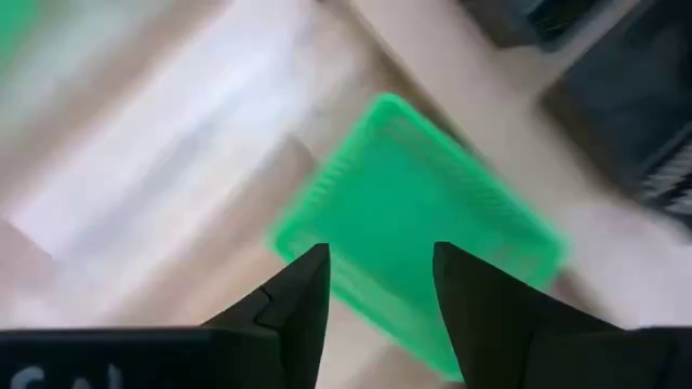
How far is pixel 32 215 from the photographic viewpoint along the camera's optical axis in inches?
9.63

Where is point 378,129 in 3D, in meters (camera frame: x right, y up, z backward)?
(0.021, 0.049, -0.246)

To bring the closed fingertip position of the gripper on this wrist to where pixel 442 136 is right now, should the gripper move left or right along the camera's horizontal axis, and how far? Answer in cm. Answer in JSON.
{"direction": "right", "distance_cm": 4.7}

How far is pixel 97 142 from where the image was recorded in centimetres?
24.3

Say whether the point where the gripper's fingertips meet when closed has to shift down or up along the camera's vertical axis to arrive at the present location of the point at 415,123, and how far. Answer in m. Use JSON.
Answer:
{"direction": "up", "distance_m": 0.064}

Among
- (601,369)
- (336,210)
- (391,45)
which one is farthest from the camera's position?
(336,210)

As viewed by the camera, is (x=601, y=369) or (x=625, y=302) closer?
(x=601, y=369)

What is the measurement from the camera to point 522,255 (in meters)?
0.246

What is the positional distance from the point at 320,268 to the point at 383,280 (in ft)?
0.614

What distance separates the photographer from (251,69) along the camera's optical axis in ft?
0.801

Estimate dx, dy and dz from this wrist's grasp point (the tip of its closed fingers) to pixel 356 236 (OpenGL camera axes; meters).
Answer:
(-0.005, -0.009, -0.150)

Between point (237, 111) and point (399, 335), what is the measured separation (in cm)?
19.3

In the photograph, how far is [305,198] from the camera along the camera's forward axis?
0.238 m

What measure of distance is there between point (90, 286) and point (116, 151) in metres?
0.101

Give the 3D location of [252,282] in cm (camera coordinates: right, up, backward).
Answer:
(-7.2, -6.2, -25.9)

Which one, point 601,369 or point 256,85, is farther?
point 256,85

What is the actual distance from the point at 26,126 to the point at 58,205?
0.058 metres

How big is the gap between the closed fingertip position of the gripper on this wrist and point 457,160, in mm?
133

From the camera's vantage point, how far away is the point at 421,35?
0.215 m

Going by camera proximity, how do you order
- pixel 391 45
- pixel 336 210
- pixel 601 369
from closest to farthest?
1. pixel 601 369
2. pixel 391 45
3. pixel 336 210

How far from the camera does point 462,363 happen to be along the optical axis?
0.086m

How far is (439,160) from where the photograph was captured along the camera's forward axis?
239mm

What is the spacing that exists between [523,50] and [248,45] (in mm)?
183

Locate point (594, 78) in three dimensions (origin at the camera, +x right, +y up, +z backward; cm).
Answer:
(15.9, 7.8, -22.4)

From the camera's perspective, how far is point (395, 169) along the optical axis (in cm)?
25.8

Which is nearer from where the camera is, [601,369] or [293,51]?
[601,369]

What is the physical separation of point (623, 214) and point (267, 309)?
269 millimetres
